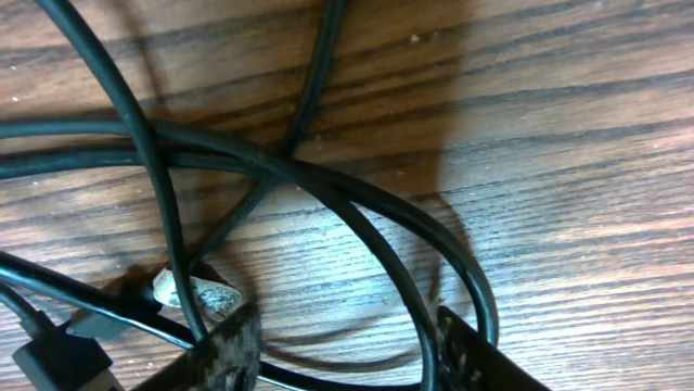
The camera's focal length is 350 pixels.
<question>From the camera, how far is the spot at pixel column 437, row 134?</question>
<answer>It's roughly 7.2 cm from the lens.</answer>
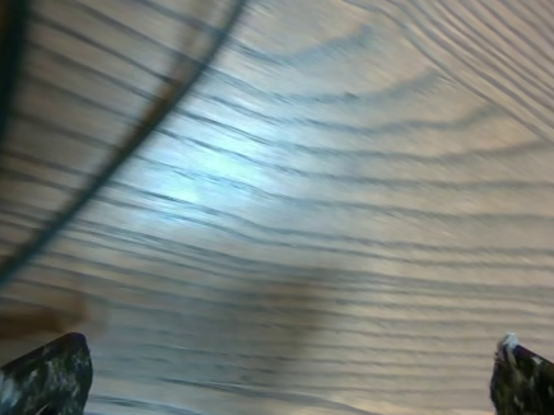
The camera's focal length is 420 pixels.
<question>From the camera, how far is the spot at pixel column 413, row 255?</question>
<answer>It's roughly 15.0 cm from the lens.</answer>
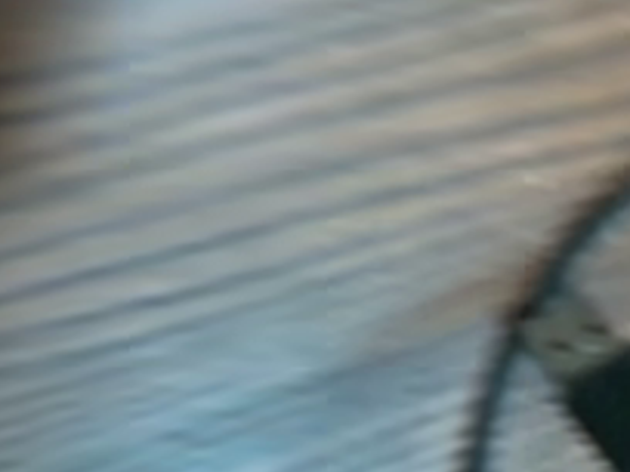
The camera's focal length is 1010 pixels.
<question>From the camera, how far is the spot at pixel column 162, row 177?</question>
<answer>It's roughly 13.2 cm from the lens.</answer>
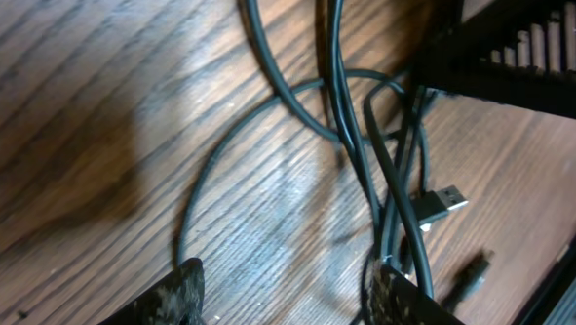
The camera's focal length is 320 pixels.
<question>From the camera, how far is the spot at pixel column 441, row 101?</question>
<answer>It's roughly 16.8 cm from the lens.</answer>
